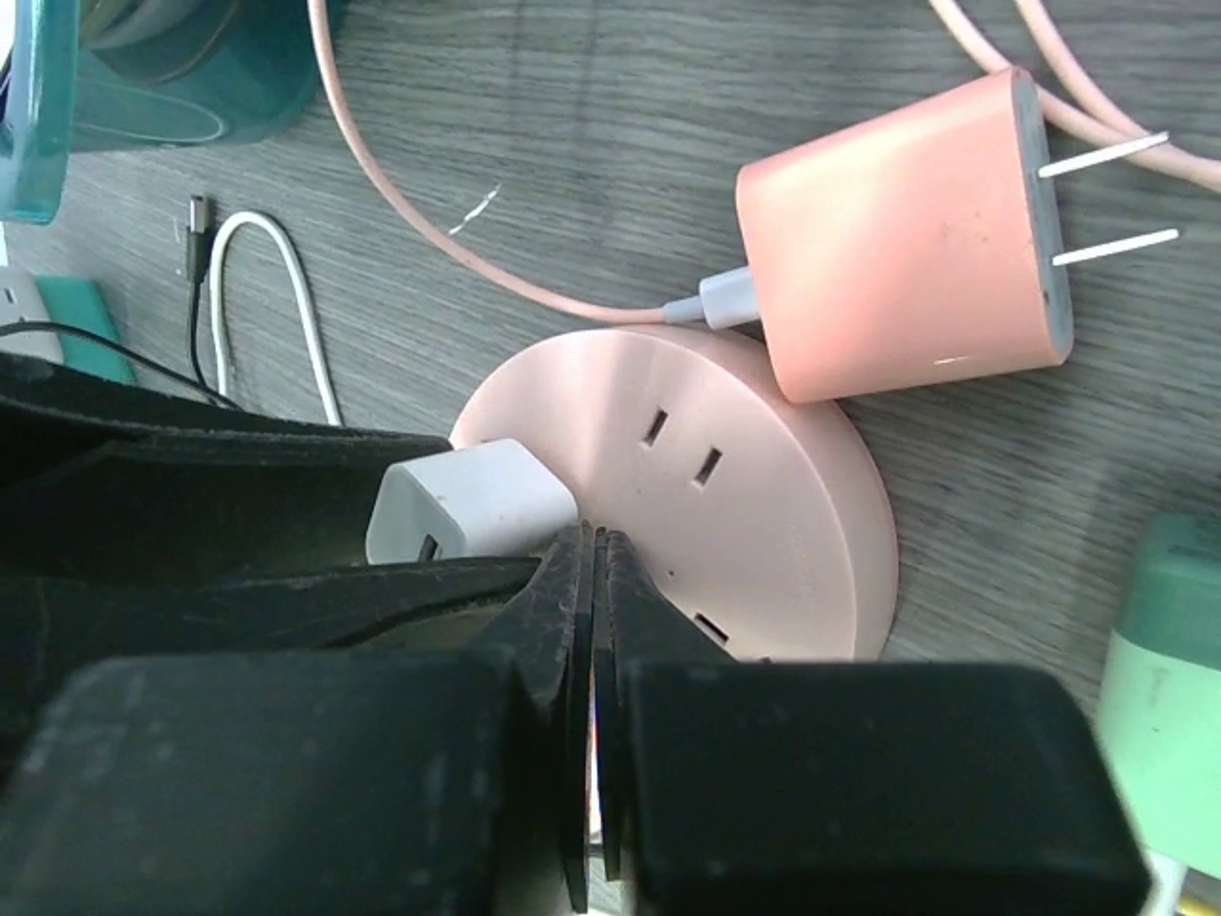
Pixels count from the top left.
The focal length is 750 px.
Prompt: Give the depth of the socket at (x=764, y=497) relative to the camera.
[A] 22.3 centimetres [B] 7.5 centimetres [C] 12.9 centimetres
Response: [C]

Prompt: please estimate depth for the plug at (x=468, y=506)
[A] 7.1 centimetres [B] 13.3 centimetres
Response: [B]

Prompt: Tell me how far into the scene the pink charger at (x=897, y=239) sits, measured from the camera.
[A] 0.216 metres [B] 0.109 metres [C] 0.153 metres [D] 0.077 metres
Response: [B]

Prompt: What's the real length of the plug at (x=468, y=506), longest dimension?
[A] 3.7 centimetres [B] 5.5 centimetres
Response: [A]

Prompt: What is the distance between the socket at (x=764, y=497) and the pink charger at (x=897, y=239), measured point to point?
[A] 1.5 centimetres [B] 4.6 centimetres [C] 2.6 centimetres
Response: [B]

